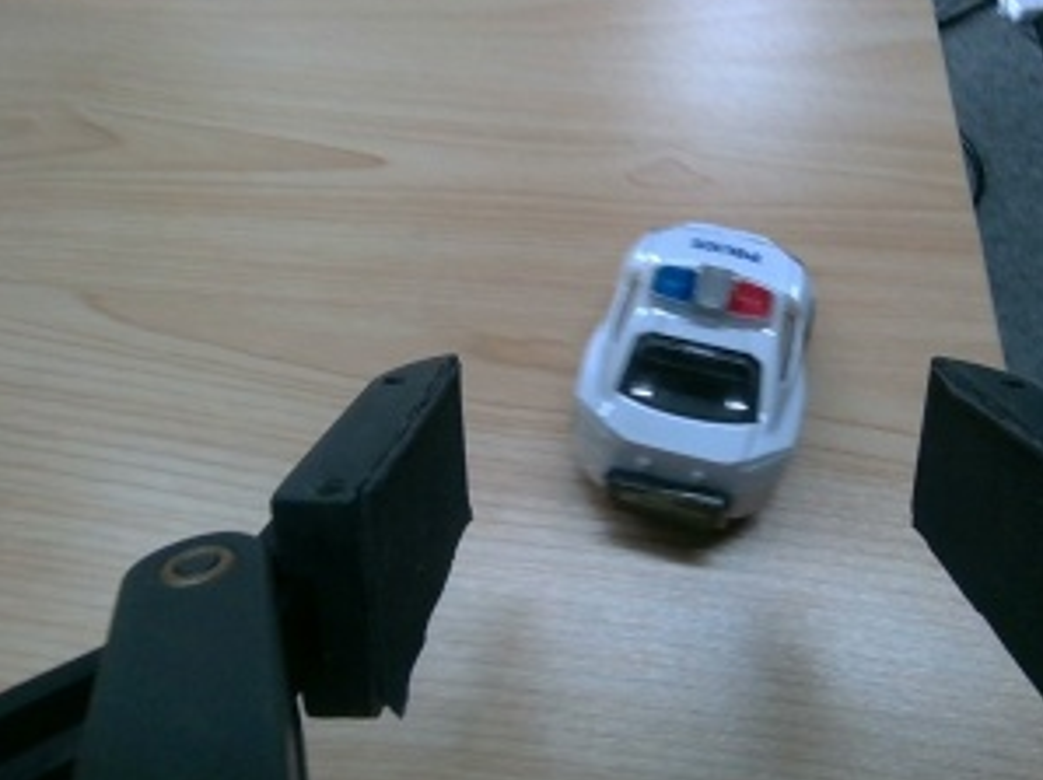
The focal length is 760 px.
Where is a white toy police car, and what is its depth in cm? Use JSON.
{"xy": [691, 400], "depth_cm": 12.9}
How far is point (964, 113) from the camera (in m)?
1.17
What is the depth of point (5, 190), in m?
0.19
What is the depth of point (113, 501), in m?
0.15
